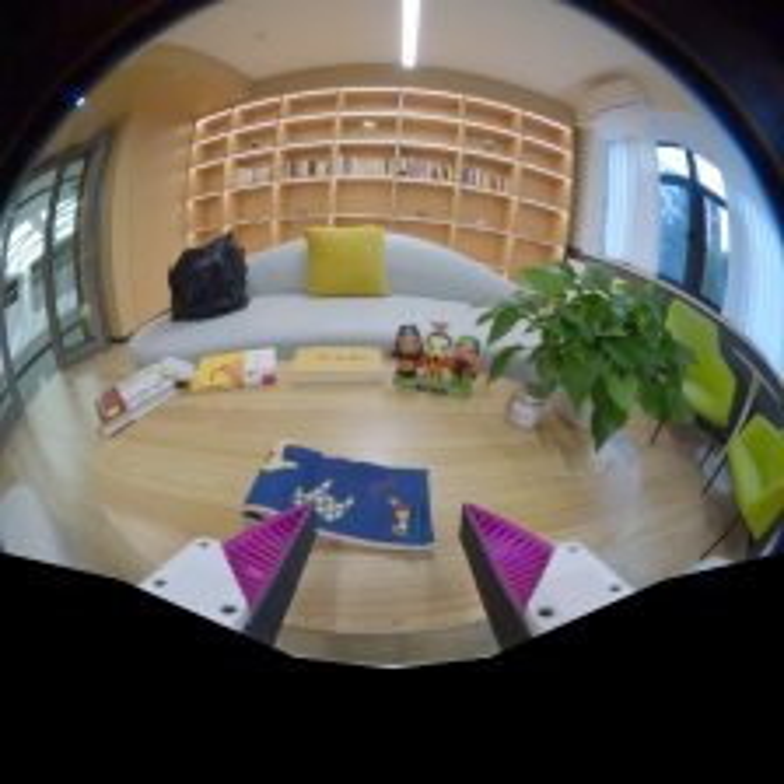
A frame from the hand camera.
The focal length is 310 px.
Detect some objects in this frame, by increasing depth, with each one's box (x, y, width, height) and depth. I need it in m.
1. colorful cartoon figurine: [388, 497, 22, 39]; 0.385 m
2. green potted plant: [476, 259, 220, 193]; 0.387 m
3. blue folded cloth: [242, 444, 192, 106]; 0.389 m
4. colorful cartoon figurine: [448, 336, 35, 63]; 0.623 m
5. colorful cartoon figurine: [416, 322, 36, 74]; 0.628 m
6. colorful cartoon figurine: [388, 326, 36, 62]; 0.636 m
7. yellow book: [192, 346, 84, 46]; 0.643 m
8. yellow book: [290, 346, 95, 36]; 0.675 m
9. black leather bag: [168, 231, 80, 91]; 1.019 m
10. yellow cushion: [304, 224, 84, 74]; 1.378 m
11. gray sofa: [130, 231, 406, 137]; 1.534 m
12. wooden bookshelf: [186, 88, 388, 196]; 2.348 m

